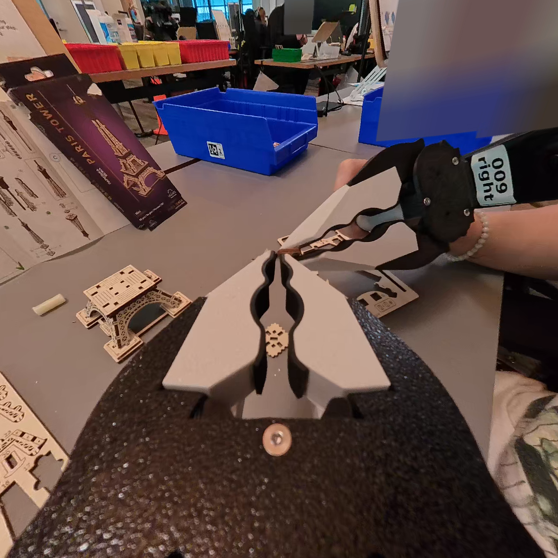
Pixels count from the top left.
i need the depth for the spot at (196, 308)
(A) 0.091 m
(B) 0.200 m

A

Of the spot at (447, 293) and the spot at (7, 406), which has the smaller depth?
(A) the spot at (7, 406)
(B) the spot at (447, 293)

A

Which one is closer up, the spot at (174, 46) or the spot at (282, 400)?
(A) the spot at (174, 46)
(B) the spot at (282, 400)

B

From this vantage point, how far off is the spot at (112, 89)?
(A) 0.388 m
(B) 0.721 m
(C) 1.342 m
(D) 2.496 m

C

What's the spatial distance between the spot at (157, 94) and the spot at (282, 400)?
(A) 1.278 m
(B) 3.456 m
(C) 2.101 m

C

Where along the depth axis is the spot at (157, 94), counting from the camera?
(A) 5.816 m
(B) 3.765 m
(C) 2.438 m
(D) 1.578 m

D

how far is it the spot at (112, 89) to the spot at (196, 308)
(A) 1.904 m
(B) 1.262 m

A

